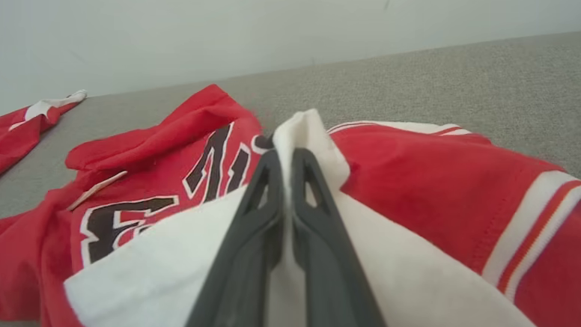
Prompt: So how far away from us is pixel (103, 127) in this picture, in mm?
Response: Measured from the camera, pixel (103, 127) is 380 millimetres away.

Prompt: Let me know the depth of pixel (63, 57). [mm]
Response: Pixel (63, 57) has a depth from the camera of 656 millimetres.

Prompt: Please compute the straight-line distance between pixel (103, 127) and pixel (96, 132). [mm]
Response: Measured in 3D, the distance from pixel (103, 127) to pixel (96, 132) is 9 millimetres.

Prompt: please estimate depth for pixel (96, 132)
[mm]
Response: Looking through the camera, pixel (96, 132) is about 375 millimetres away.

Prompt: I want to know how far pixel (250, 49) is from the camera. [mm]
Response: From the viewpoint of this photo, pixel (250, 49) is 541 millimetres away.

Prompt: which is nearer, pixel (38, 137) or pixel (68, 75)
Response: Of pixel (38, 137) and pixel (68, 75), the lower depth value goes to pixel (38, 137).

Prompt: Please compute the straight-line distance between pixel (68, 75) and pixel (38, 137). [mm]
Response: The actual distance between pixel (68, 75) and pixel (38, 137) is close to 337 millimetres.

